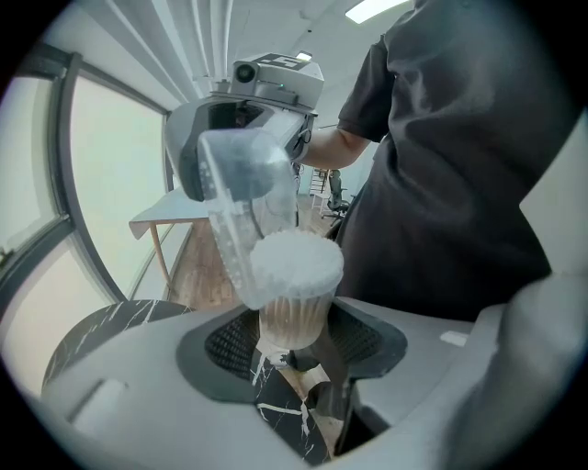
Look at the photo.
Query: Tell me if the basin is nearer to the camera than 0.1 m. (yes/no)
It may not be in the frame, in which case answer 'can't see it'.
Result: can't see it
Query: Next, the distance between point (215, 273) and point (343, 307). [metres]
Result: 1.60 m
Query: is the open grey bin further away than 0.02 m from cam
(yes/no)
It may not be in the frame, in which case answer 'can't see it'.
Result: can't see it
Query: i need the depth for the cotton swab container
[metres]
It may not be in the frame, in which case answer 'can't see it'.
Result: 0.06 m
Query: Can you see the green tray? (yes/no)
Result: no
